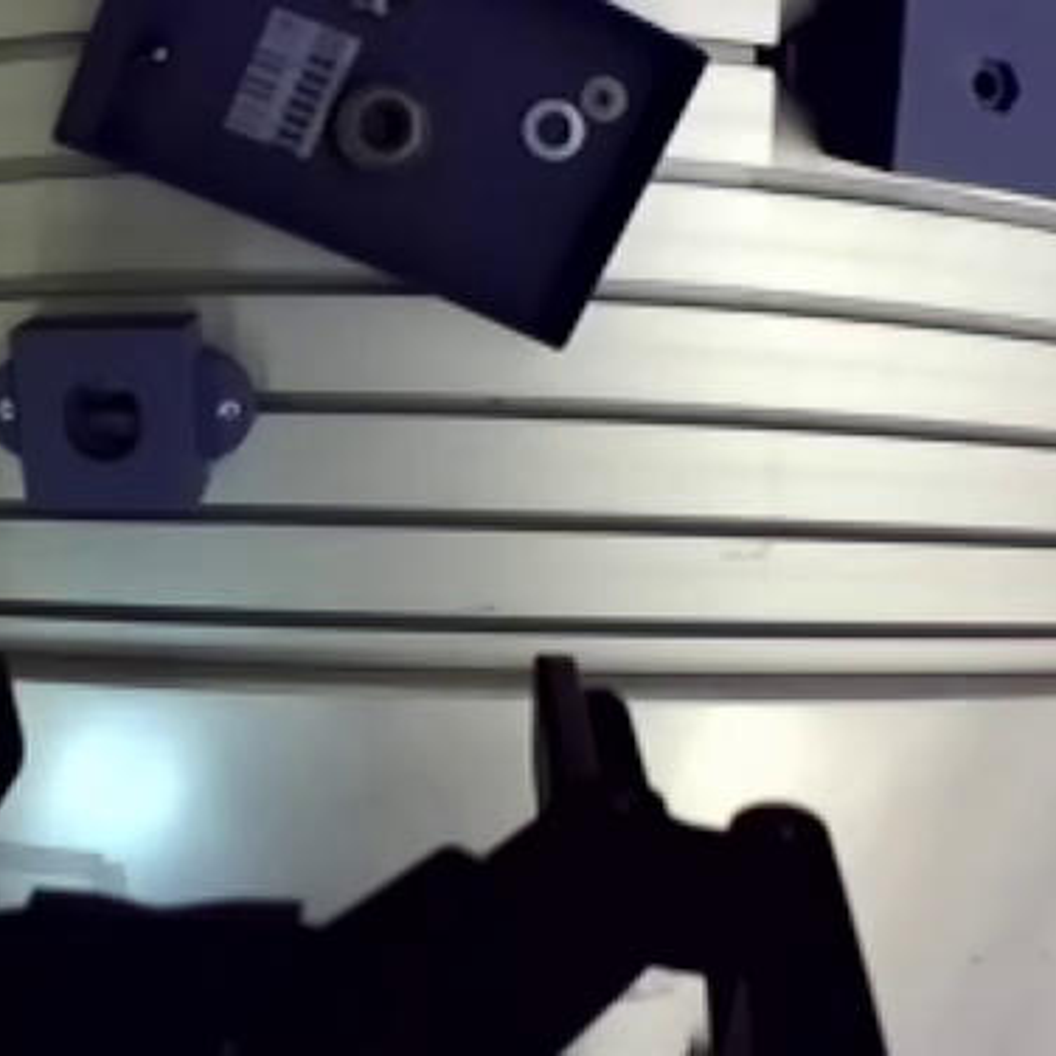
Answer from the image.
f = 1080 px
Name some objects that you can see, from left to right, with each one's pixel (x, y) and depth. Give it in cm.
- metal nut: [377, 127]; 37.7 cm
- metal nut: [551, 130]; 38.2 cm
- metal nut: [602, 99]; 37.6 cm

